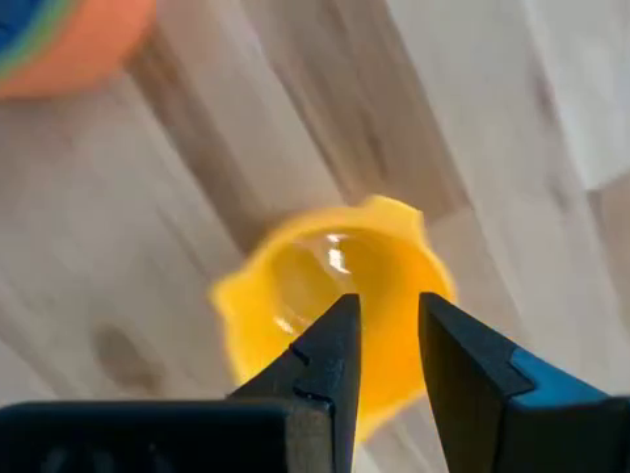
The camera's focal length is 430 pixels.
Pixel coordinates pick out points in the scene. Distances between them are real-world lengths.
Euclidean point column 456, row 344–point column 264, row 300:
8.8 centimetres.
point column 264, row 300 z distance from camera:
15.2 centimetres.
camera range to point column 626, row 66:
14.9 centimetres.
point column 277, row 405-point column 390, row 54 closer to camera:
Point column 277, row 405.
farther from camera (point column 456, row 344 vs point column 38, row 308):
Point column 38, row 308.
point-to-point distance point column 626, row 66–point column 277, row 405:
18.4 centimetres.
